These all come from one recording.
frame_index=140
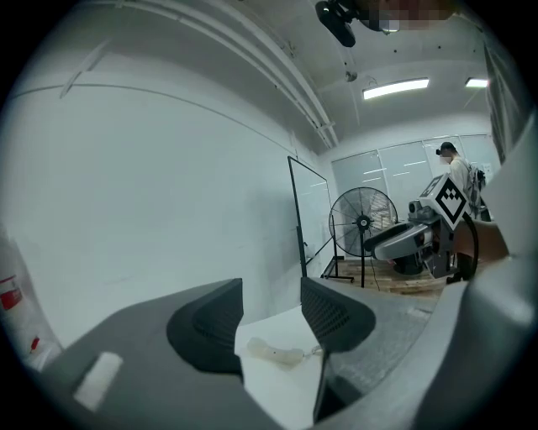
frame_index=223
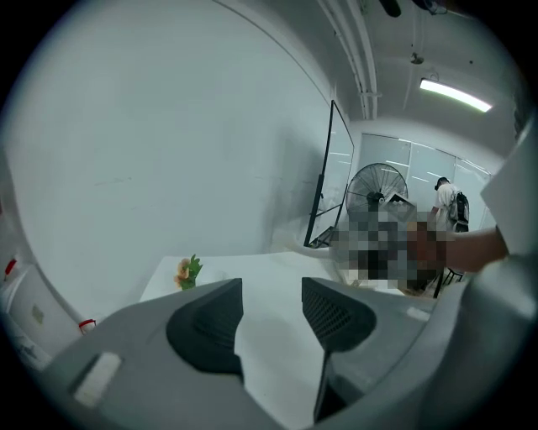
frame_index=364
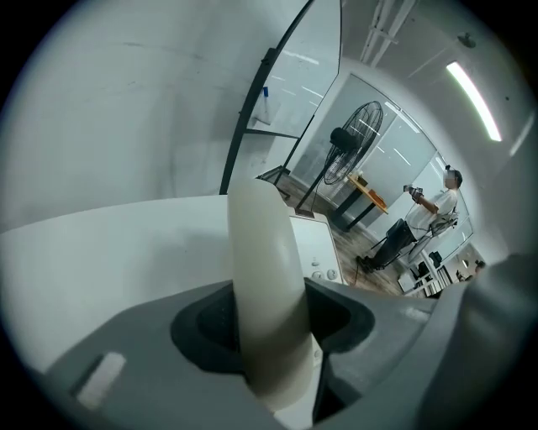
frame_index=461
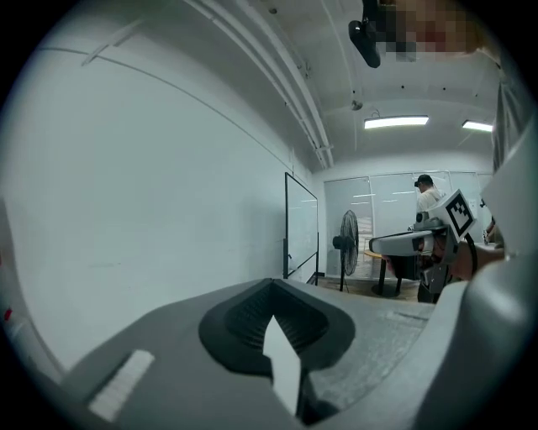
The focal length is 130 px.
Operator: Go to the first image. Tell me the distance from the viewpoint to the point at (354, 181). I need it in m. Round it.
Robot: 2.4 m
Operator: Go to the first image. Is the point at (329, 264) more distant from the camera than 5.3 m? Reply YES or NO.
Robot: NO
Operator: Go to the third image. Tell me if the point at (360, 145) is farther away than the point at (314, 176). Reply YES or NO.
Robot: NO
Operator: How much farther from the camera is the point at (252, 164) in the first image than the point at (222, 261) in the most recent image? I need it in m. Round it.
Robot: 0.2 m
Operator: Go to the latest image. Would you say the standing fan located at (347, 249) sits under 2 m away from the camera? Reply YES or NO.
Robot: YES
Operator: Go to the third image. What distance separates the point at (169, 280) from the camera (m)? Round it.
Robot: 0.1 m
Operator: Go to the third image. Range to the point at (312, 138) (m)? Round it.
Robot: 2.0 m
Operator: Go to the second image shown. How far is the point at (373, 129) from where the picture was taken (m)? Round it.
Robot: 1.9 m
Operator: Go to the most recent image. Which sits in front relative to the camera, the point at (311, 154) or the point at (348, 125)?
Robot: the point at (348, 125)
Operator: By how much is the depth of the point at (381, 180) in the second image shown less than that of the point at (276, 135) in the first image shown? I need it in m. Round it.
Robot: 0.4 m
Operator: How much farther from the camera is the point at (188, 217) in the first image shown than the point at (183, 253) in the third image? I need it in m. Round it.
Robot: 0.5 m
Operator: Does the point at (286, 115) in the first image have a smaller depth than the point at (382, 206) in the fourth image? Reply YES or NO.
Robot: YES
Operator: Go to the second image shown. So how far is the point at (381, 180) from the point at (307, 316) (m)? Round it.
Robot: 1.6 m
